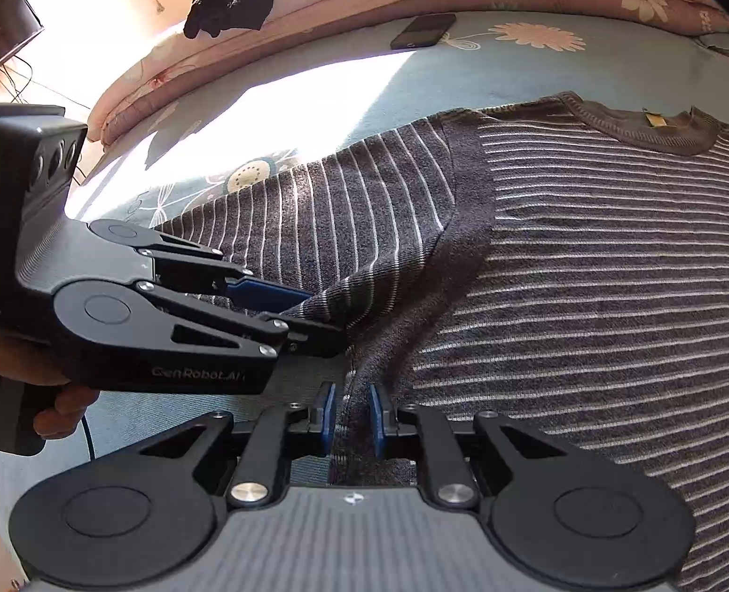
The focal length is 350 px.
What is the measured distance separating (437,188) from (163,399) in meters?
0.256

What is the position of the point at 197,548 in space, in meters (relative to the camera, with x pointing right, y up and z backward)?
(-0.025, -0.038, -0.038)

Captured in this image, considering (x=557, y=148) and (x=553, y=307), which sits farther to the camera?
(x=557, y=148)

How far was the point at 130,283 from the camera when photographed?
0.406 ft

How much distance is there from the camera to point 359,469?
15.4 cm

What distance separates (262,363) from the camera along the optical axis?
136 mm

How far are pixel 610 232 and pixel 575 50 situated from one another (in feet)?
1.179

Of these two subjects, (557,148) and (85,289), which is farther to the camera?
(557,148)

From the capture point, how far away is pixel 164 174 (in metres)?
0.426

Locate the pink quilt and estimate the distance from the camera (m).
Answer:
[187,67], 0.619 m

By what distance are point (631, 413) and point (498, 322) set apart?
91 millimetres

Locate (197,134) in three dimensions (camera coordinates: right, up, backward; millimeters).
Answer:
(-261, 259, -468)

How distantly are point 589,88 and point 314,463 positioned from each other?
434 mm

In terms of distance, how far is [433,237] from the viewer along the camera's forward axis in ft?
0.668

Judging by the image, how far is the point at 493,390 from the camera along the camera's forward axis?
0.162m

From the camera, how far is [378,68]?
40.2cm

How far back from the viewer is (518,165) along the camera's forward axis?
230 mm

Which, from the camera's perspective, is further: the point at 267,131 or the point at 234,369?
the point at 267,131
